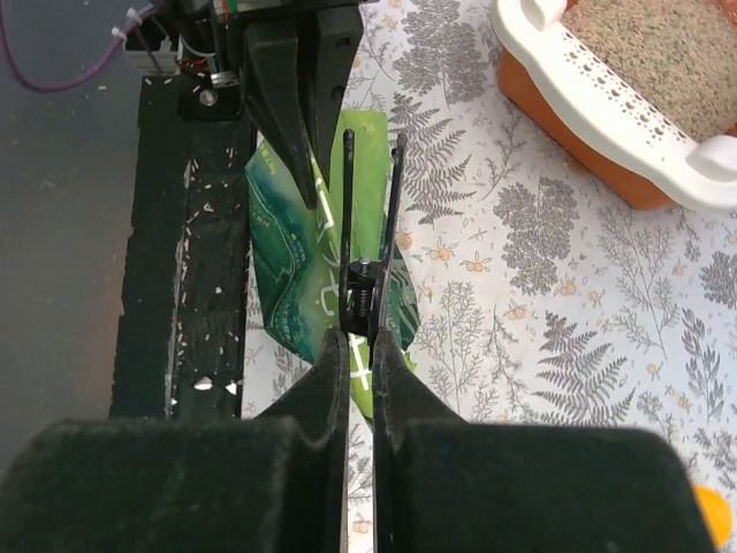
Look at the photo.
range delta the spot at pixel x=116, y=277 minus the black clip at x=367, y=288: 30 cm
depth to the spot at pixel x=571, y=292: 46 cm
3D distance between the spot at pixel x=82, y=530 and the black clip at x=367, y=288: 12 cm
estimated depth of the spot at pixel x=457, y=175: 48 cm
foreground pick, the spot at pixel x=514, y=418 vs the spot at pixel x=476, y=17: the spot at pixel x=514, y=418
